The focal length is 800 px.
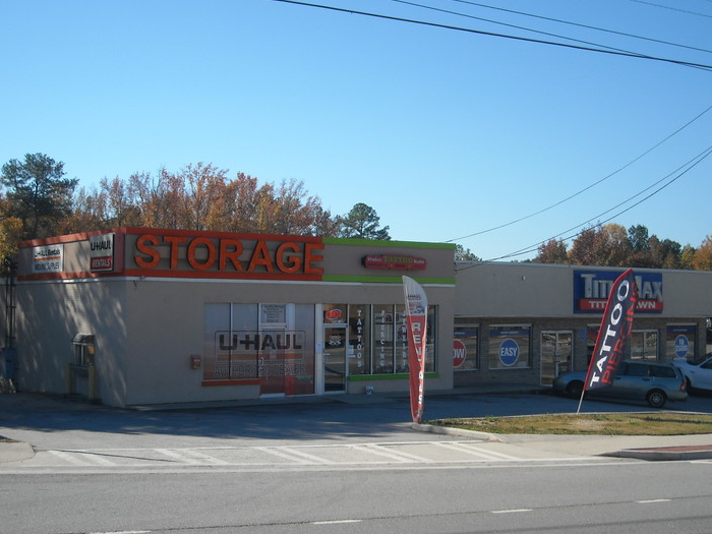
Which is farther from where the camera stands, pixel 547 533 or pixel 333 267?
pixel 333 267

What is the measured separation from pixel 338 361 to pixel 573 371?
1155 cm

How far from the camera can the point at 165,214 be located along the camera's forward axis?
202ft

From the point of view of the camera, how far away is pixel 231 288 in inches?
942

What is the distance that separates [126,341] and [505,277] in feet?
48.3

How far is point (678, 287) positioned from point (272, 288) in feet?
65.7

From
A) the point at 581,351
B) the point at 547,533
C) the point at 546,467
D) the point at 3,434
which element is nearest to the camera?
the point at 547,533

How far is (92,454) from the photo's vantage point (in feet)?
46.2

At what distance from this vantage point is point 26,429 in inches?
687

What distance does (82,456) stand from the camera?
13837mm

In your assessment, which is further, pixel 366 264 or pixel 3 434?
pixel 366 264

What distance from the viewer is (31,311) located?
27.8 meters

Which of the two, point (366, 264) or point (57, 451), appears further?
point (366, 264)

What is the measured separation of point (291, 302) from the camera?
25015 millimetres

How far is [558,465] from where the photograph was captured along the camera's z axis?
46.4 ft

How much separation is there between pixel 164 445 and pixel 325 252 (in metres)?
11.2

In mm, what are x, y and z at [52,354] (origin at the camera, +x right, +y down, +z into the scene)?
(-10051, 2895, 26490)

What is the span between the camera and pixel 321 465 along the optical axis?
532 inches

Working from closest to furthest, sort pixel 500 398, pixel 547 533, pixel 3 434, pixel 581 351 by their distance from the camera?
1. pixel 547 533
2. pixel 3 434
3. pixel 500 398
4. pixel 581 351

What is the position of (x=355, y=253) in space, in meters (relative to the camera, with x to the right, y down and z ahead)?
(-0.02, -0.44, 26.32)

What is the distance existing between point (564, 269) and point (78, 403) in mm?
18959

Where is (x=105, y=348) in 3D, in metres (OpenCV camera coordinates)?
(-7.27, 2.36, 23.20)

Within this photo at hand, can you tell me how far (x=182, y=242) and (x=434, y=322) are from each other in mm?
9330
